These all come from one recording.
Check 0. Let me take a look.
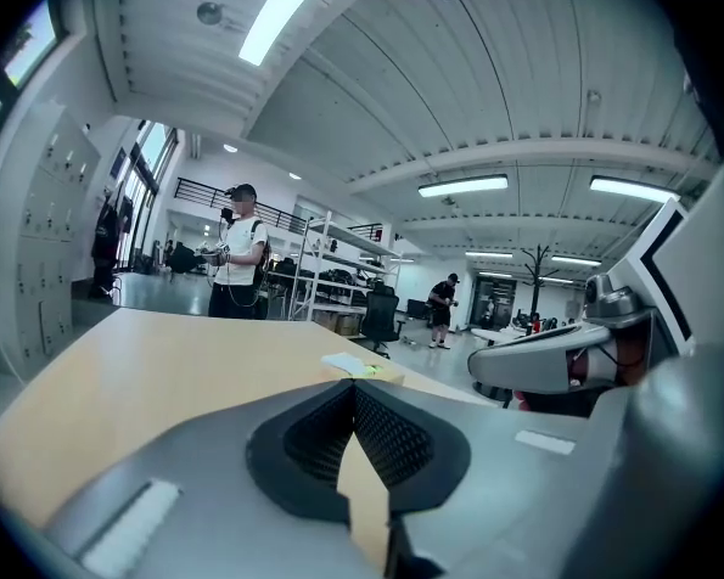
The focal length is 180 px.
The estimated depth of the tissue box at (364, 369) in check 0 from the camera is 0.4 m.
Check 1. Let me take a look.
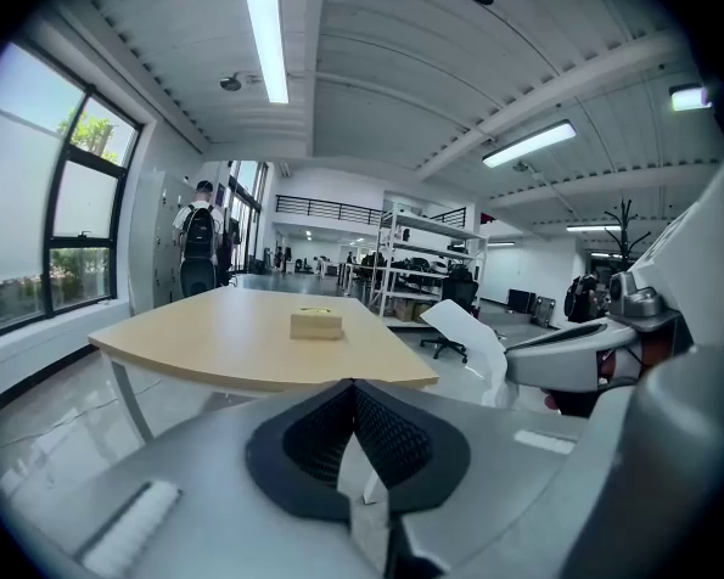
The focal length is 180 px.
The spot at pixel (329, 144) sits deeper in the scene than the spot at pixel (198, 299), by 1.6 m.
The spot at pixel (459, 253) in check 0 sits 5.1 m from the camera.
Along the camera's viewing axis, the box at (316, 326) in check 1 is 0.5 m out.
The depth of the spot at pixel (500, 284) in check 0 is 5.1 m.
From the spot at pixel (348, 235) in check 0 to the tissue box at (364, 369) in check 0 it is 2.7 m.
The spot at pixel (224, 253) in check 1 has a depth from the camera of 2.6 m.
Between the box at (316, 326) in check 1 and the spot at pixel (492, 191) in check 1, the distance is 4.2 m.
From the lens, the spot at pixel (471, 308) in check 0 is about 5.6 m away.
